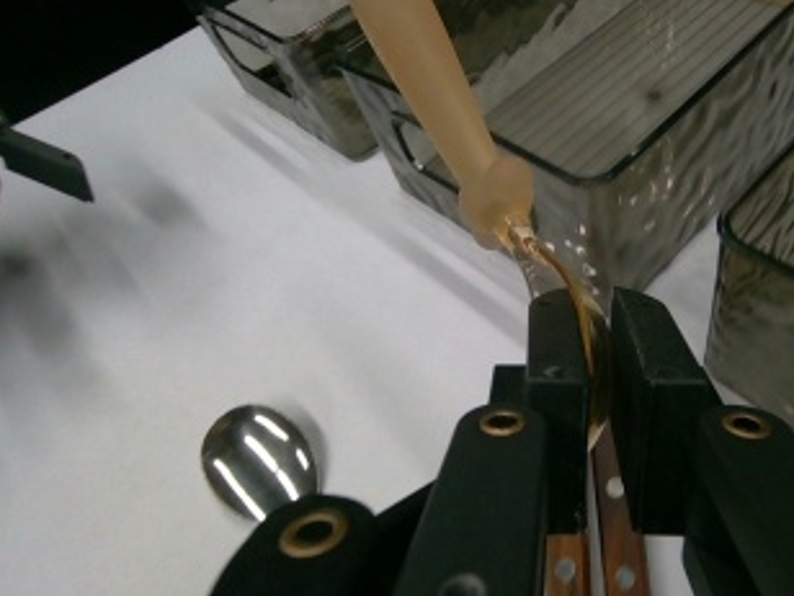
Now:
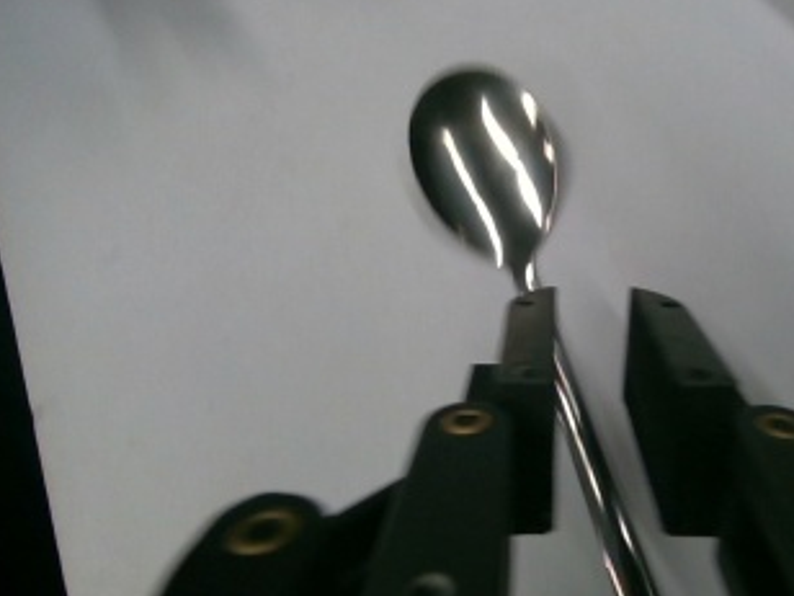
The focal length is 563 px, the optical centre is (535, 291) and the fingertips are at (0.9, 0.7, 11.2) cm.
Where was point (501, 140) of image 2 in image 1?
[262, 454]
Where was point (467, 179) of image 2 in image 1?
[238, 487]
